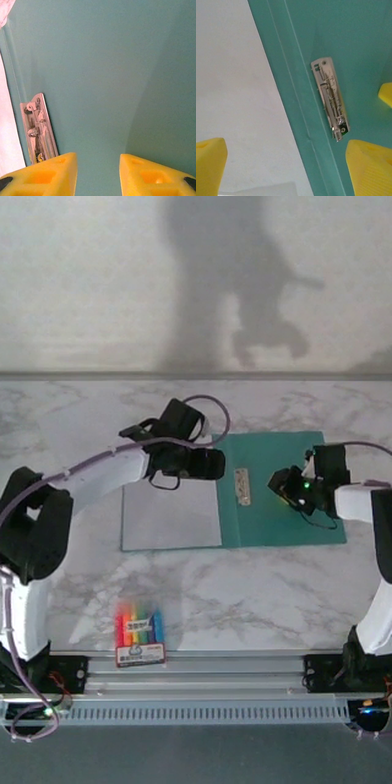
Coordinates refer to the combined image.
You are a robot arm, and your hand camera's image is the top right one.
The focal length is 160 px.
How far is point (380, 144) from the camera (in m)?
0.23
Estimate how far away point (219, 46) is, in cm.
15.8
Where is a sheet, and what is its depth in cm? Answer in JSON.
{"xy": [208, 81], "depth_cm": 15.5}
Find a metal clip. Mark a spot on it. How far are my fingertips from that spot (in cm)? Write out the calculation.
Where the fingertips would meet: at (286, 147), depth ≈ 9.5 cm
Metal clip: at (331, 98), depth ≈ 19.6 cm
Ahead = object depth − fingertip depth = 19.6 − 9.5 = 10.1 cm
Right of the fingertips ≈ 5.6 cm
Down from the fingertips ≈ -2.9 cm
Total distance = √(ahead² + right² + down²) = √(10.1² + 5.6² + (-2.9)²) = 11.9 cm
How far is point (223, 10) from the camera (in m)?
0.16
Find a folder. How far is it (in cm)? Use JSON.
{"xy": [359, 37], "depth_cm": 21.4}
